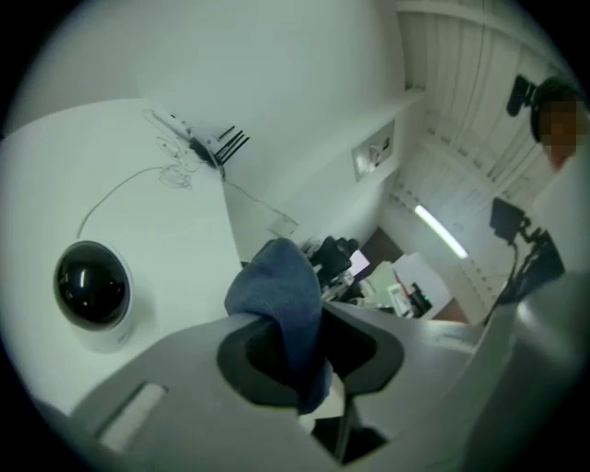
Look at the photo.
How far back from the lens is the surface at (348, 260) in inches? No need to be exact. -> Roughly 63 inches
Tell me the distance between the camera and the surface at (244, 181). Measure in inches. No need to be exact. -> Roughly 41 inches
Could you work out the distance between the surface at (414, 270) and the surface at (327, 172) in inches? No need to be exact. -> Roughly 129 inches
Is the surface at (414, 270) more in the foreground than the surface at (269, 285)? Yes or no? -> No
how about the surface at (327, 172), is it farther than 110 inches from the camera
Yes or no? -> No
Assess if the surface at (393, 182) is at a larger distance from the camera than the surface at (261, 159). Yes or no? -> Yes
